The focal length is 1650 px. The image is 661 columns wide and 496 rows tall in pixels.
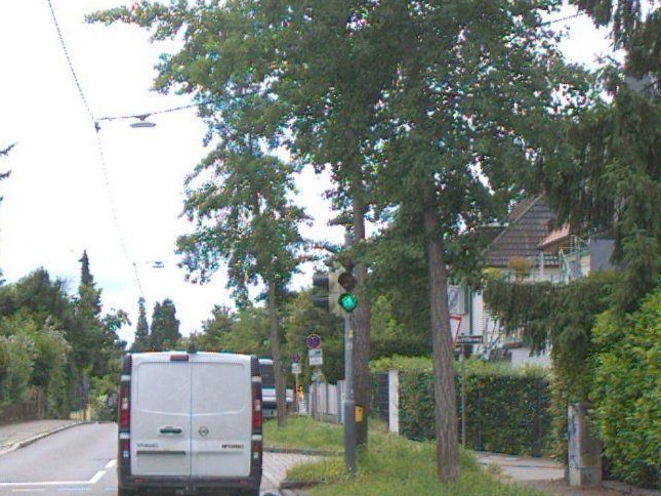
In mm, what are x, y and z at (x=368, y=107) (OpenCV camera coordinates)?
(391, -1407, 17628)

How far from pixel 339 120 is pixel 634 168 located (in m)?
8.76

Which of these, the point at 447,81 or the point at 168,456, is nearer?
the point at 447,81

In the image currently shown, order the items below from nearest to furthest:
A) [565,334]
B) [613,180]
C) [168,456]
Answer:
1. [168,456]
2. [613,180]
3. [565,334]

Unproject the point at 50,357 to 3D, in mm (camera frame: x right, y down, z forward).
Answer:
(-12465, 4615, 73039)

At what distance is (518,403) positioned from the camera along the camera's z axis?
38652 millimetres

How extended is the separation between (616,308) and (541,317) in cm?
273

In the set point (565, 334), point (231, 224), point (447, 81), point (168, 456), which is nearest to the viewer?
point (447, 81)

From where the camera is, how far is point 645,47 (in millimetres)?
25675

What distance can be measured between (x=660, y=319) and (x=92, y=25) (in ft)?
34.6

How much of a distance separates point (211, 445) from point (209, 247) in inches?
917

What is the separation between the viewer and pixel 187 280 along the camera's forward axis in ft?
142

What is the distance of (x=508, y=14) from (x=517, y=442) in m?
22.0

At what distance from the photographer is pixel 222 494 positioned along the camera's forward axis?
787 inches

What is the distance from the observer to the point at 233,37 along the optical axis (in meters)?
26.2

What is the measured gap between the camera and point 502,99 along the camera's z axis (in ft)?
58.0

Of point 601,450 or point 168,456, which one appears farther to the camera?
point 601,450

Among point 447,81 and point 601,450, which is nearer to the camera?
point 447,81

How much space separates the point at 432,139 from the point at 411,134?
27 centimetres

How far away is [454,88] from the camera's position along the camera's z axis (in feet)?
56.2

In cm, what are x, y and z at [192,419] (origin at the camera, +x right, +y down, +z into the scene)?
(-168, 199, 2002)

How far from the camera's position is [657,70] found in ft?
87.3

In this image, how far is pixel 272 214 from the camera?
43.1m
